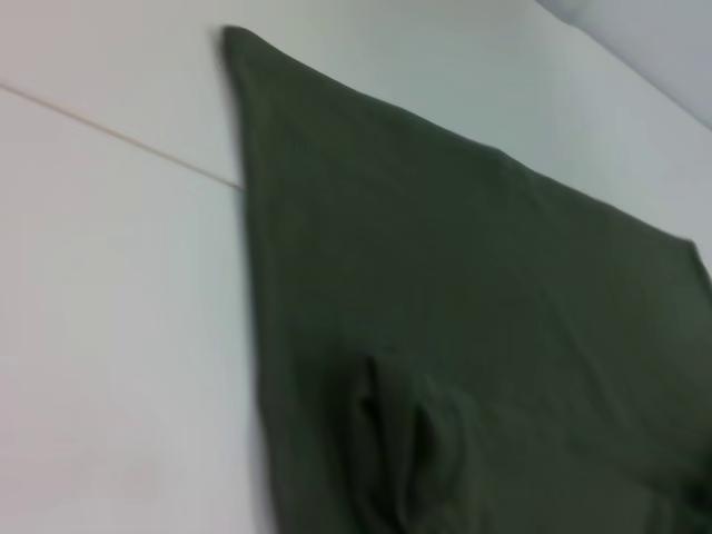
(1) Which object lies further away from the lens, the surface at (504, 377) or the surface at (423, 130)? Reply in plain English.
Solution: Between the surface at (504, 377) and the surface at (423, 130), the greater distance from the camera belongs to the surface at (423, 130).
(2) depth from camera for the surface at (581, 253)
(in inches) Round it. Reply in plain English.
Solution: The distance from the camera to the surface at (581, 253) is 20 inches.
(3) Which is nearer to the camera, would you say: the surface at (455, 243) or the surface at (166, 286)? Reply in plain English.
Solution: From the camera's viewpoint, the closer of the surface at (455, 243) and the surface at (166, 286) is the surface at (166, 286).
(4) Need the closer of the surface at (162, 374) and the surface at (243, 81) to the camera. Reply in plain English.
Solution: Comparing the surface at (162, 374) and the surface at (243, 81), the smaller distance from the camera belongs to the surface at (162, 374).
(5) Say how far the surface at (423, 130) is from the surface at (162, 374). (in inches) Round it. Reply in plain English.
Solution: A straight line from the surface at (423, 130) to the surface at (162, 374) would be 11 inches long.
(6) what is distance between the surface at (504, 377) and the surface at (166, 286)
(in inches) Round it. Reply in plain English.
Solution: The distance of the surface at (504, 377) from the surface at (166, 286) is about 7 inches.
